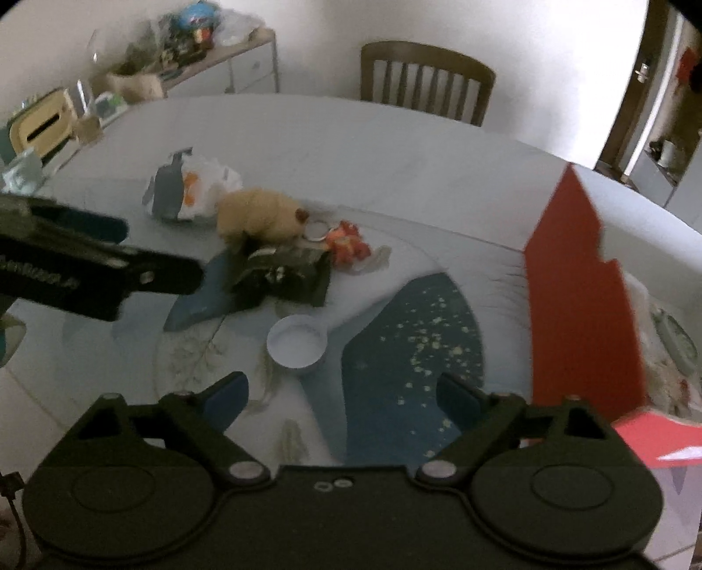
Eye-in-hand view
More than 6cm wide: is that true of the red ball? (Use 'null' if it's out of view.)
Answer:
null
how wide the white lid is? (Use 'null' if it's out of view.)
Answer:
Roughly 4.1cm
